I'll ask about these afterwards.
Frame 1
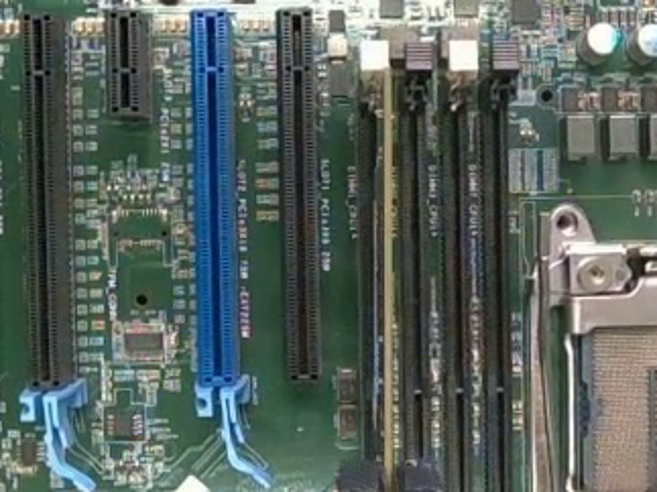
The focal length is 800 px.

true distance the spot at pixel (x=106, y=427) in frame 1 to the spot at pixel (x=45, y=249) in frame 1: 5 cm.
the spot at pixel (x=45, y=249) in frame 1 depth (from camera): 20 cm.
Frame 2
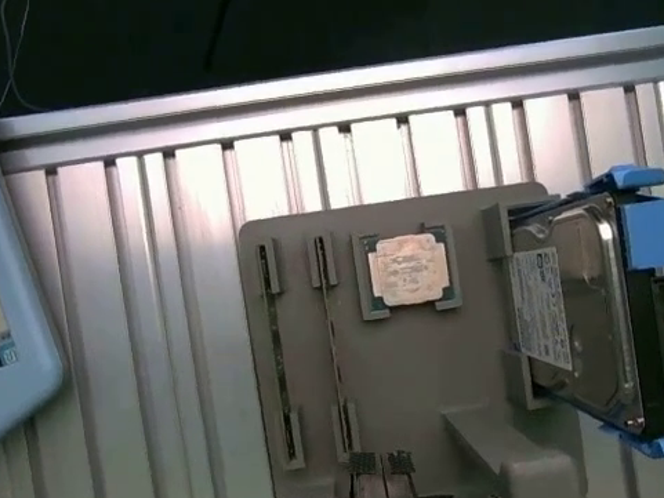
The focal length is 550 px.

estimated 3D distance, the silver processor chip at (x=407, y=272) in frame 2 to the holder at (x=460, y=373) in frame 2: 8 cm.
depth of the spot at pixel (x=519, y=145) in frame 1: 20 cm.
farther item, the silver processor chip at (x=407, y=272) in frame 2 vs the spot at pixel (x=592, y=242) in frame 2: The silver processor chip at (x=407, y=272) in frame 2.
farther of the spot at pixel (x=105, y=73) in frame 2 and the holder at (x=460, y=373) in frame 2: The spot at pixel (x=105, y=73) in frame 2.
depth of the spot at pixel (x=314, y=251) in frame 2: 33 cm.
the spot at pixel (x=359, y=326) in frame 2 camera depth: 35 cm.
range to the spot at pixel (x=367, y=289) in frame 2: 35 cm.
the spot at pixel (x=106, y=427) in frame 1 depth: 20 cm.
